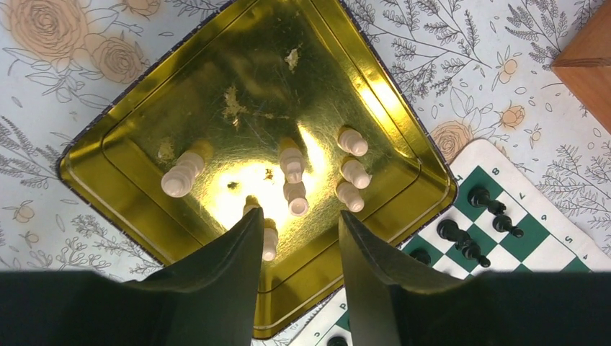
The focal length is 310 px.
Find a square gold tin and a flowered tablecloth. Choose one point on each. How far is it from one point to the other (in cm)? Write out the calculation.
Square gold tin: pixel (216, 94), depth ~ 20.2 cm
Flowered tablecloth: pixel (58, 223), depth ~ 21.9 cm
Difference across the image ~ 14.8 cm
Depth difference = 21.9 - 20.2 = 1.7 cm
Straight-line distance = sqrt(difference across the image**2 + depth difference**2) = sqrt(14.8**2 + 1.7**2) = 14.9 cm
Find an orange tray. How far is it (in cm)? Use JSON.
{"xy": [587, 50], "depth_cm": 21.1}
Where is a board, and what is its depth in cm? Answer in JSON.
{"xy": [555, 238], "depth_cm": 28.3}
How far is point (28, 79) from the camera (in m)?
0.189
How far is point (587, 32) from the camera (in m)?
0.219
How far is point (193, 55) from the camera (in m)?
0.193
